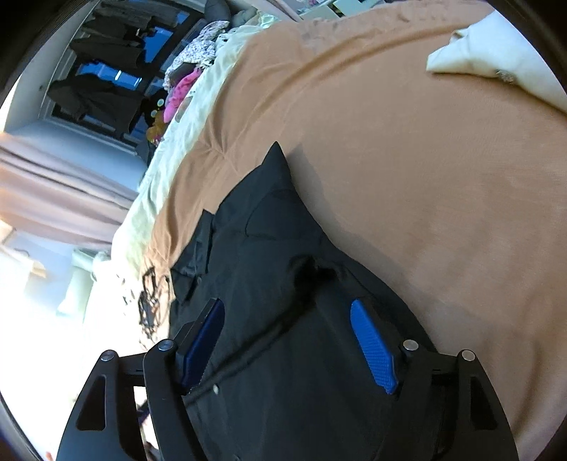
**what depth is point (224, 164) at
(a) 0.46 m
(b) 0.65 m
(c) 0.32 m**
(a)

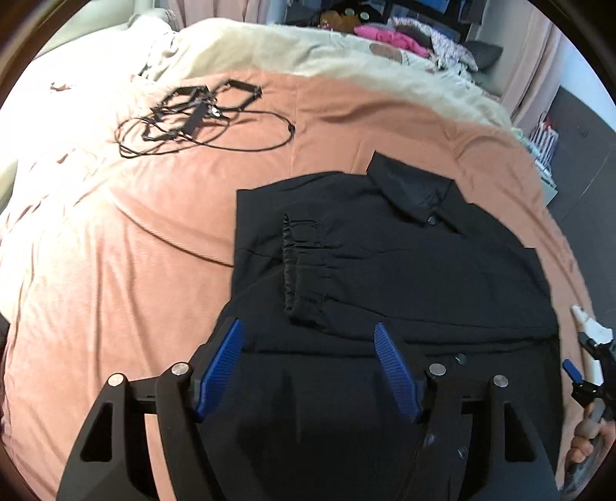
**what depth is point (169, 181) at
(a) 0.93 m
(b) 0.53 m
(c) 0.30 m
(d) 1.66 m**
(c)

